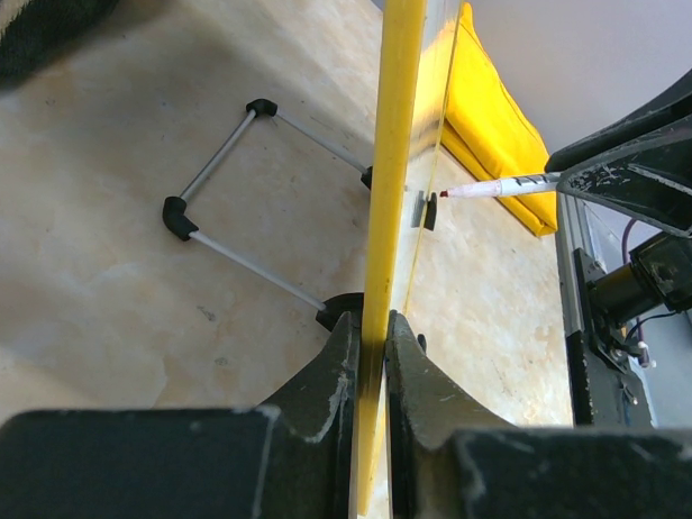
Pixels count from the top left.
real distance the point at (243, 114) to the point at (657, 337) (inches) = 27
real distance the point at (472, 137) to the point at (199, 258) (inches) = 15
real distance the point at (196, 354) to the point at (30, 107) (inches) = 6
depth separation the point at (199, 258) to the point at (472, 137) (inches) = 11
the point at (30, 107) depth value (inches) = 10
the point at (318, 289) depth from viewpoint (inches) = 12
